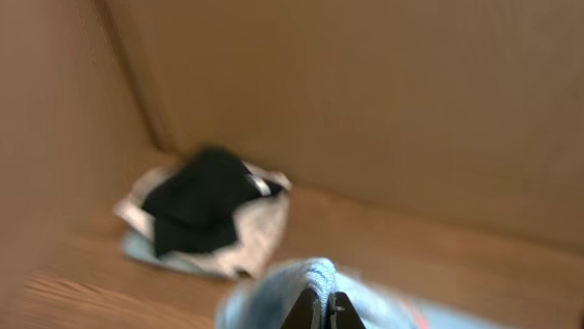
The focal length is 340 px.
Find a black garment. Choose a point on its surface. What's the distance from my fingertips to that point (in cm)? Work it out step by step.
Where the fingertips would meet: pixel (320, 306), depth ≈ 9.5 cm
Black garment: pixel (192, 204), depth ≈ 61.6 cm
Ahead = object depth − fingertip depth = 61.6 − 9.5 = 52.1 cm
Right of the fingertips ≈ -24.0 cm
Down from the fingertips ≈ 0.0 cm
Distance = √(ahead² + right² + down²) = √(52.1² + (-24.0)² + 0.0²) = 57.4 cm
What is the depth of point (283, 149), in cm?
78.2
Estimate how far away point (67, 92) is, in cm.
60.9
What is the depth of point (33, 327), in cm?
56.9
